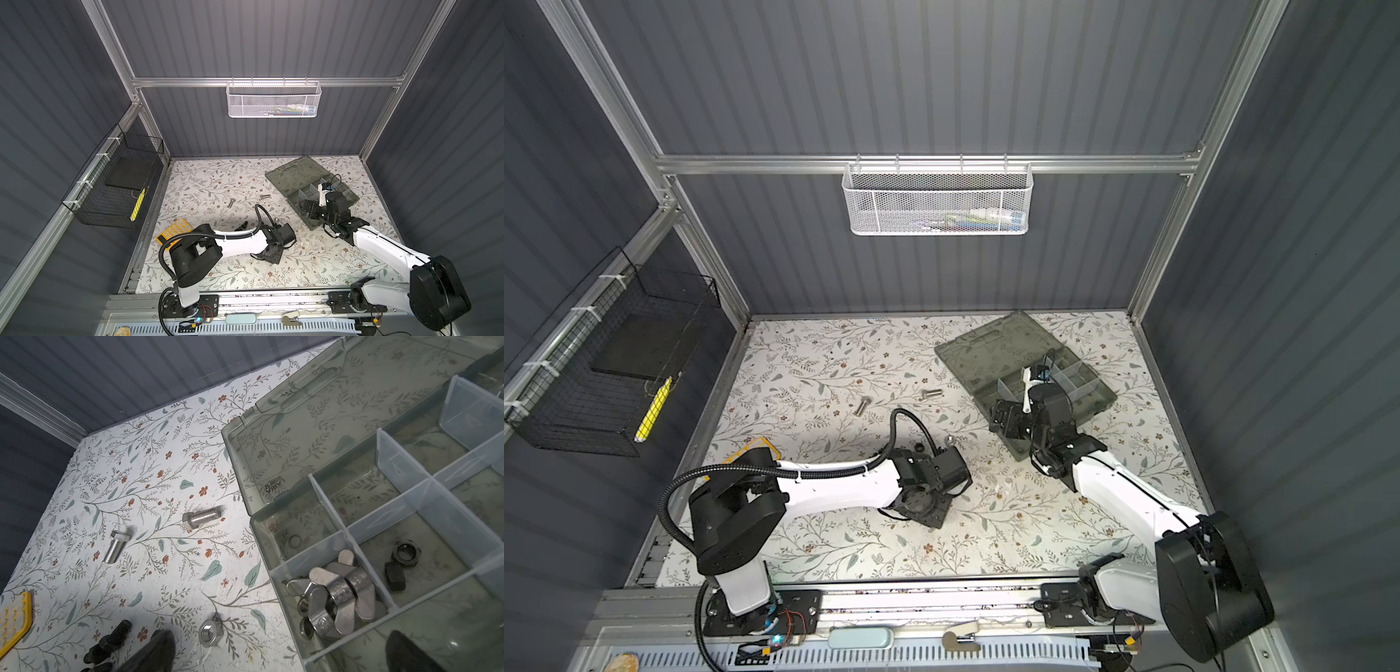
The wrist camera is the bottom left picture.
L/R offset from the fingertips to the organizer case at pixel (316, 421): 55 mm right
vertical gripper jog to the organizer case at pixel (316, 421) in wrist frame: 70 mm up
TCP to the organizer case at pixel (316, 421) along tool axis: 265 mm
